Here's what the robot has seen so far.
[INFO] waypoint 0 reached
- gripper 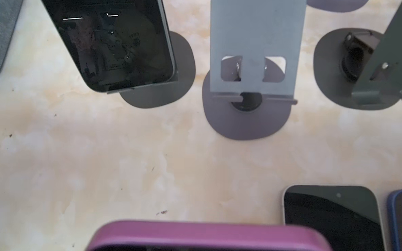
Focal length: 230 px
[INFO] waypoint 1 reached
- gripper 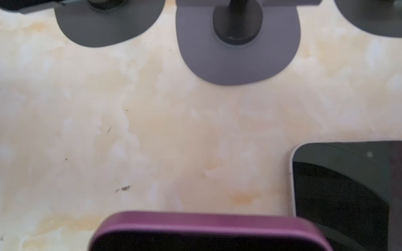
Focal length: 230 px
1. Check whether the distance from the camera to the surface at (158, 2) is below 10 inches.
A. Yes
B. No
A. Yes
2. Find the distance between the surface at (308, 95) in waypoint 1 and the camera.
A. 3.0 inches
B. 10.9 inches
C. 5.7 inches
C. 5.7 inches
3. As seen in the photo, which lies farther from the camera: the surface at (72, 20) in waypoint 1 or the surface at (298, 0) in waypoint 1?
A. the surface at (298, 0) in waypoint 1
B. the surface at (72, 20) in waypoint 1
B. the surface at (72, 20) in waypoint 1
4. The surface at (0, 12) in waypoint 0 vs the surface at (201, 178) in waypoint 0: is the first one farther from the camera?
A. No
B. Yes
B. Yes
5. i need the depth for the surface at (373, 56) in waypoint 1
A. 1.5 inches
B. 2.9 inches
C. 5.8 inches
C. 5.8 inches
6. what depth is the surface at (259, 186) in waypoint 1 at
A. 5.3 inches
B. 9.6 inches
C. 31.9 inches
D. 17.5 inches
A. 5.3 inches
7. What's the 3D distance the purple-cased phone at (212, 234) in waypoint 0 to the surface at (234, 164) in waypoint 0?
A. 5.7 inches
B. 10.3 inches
A. 5.7 inches
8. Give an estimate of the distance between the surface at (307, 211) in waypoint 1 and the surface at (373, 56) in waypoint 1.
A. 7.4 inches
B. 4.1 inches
B. 4.1 inches
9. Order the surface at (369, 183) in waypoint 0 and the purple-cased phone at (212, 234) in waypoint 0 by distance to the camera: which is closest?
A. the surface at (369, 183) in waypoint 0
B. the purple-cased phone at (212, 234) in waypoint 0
B. the purple-cased phone at (212, 234) in waypoint 0
